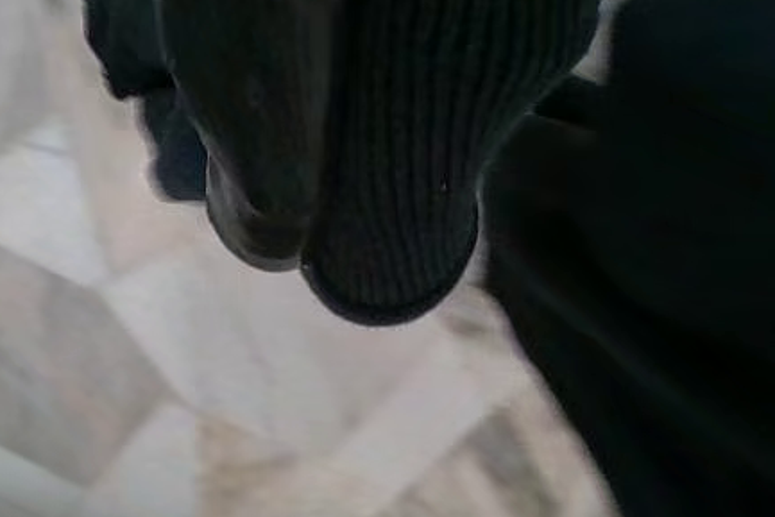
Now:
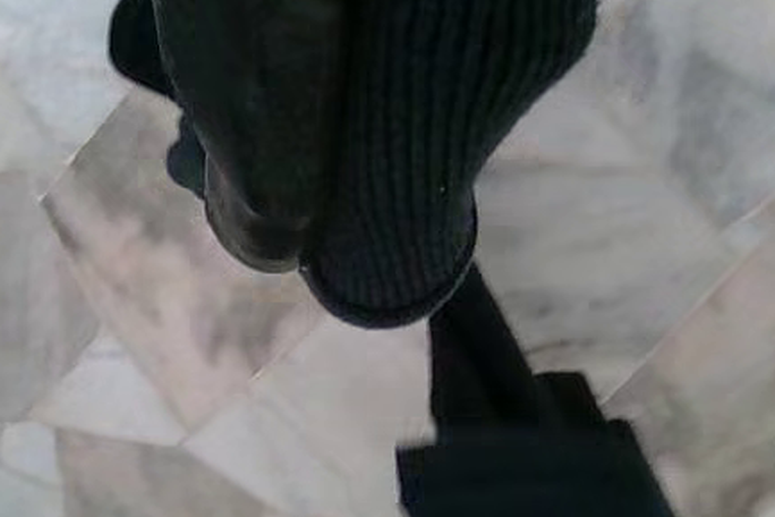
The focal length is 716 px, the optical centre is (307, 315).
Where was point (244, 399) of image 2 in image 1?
[187, 251]
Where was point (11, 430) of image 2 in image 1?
out of view
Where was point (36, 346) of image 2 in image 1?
out of view
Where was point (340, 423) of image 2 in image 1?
[285, 310]
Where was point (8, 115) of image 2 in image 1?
out of view
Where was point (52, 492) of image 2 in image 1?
out of view
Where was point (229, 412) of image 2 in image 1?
[166, 262]
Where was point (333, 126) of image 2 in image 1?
on the gripper
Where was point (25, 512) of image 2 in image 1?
out of view
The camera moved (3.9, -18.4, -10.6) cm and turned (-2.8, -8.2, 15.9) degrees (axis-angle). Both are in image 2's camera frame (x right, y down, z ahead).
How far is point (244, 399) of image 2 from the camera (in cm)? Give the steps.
Same point in image 1: (187, 251)
Lens distortion: small
With the camera's turn undone = (187, 251) rotated by (2.8, 8.2, -15.9) degrees = (271, 238)
Shift in y = 238 - 399 = -161 px
Pixels from centre = 238 - 315 = -77 px
Depth = (focal length · move down - pixels from centre · move ahead) / shift = (716 · (-18.4) - (-77) · (-10.6)) / (-161) = (-13174.4 - 816.2) / (-161) = -13990.6 / (-161) = 86.9 cm
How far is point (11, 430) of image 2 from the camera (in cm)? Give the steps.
Same point in image 1: out of view, so can't triangulate
Estimated depth ≈ 90.0 cm
